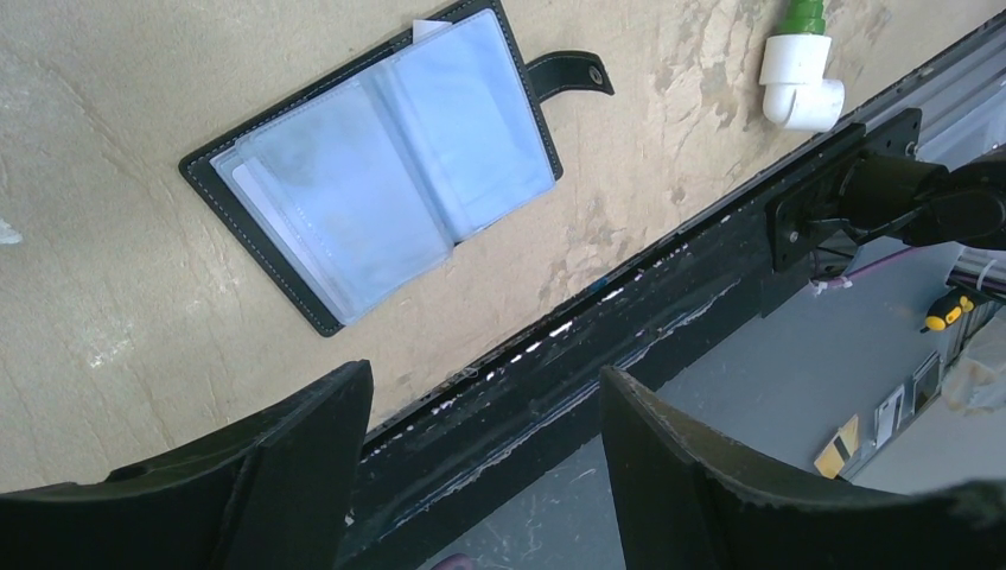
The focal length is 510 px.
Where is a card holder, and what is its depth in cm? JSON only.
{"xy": [382, 171], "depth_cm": 23.3}
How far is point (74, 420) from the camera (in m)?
0.218
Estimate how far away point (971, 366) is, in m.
0.779
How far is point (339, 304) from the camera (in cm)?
24.7
